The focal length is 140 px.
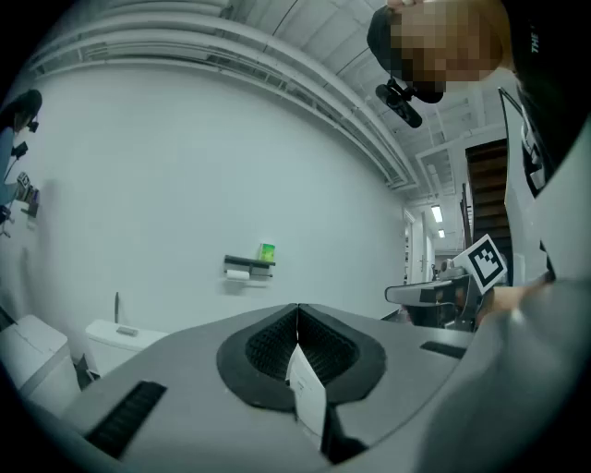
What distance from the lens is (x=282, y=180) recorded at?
105.9 cm

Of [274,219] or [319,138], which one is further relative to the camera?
[319,138]

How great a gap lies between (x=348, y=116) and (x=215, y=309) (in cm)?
207.8

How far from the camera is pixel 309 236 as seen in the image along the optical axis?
1.14m

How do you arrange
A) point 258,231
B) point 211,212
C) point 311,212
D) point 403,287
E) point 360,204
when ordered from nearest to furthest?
point 403,287 → point 211,212 → point 258,231 → point 311,212 → point 360,204

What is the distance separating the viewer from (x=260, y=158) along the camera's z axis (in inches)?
38.63

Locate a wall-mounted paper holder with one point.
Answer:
(247, 269)

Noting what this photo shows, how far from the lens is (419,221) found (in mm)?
2819

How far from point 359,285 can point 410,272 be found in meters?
2.29

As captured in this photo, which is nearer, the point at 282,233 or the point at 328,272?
the point at 282,233

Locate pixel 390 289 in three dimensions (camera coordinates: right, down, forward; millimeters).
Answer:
(159, 92, 200)

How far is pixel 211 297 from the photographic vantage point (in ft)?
2.36

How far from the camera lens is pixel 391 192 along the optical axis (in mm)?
2252

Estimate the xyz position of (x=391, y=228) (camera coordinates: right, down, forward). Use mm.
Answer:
(1618, -112, 2073)

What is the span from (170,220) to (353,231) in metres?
1.59

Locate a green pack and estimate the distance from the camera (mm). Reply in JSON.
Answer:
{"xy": [267, 251], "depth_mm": 846}

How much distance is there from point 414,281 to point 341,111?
355.7cm

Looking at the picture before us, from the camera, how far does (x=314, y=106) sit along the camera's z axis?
1.16 meters

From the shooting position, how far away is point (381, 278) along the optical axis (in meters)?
1.75
